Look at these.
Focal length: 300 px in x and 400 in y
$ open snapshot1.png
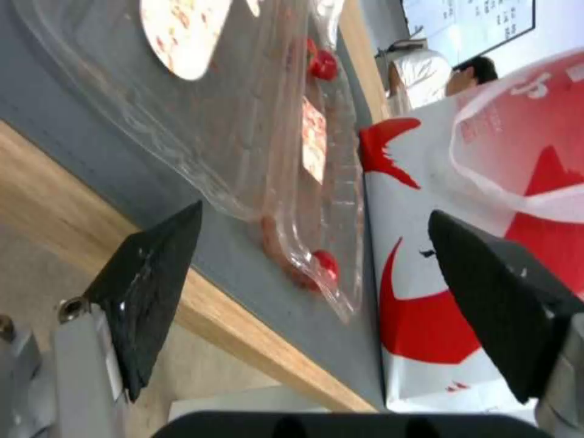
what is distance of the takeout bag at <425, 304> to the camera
29.4cm
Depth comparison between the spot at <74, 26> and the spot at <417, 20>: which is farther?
the spot at <417, 20>
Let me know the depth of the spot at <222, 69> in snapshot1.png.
16.9cm
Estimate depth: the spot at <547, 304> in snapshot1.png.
7.5cm
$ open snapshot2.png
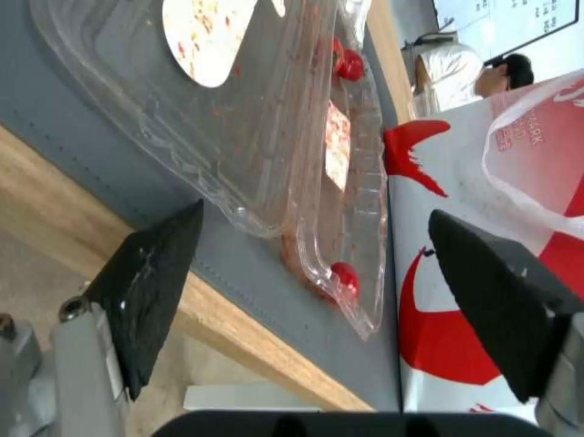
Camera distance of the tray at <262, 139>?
16.8cm
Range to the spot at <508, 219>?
25.6cm
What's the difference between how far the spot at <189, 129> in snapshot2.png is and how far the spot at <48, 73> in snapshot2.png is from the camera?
4.1cm
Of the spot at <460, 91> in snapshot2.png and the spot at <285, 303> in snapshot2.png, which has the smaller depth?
the spot at <285, 303> in snapshot2.png
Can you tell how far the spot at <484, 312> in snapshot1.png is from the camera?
9.5cm
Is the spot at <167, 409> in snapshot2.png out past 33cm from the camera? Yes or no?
yes
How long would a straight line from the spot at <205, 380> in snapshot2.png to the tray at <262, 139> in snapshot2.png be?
91.9cm
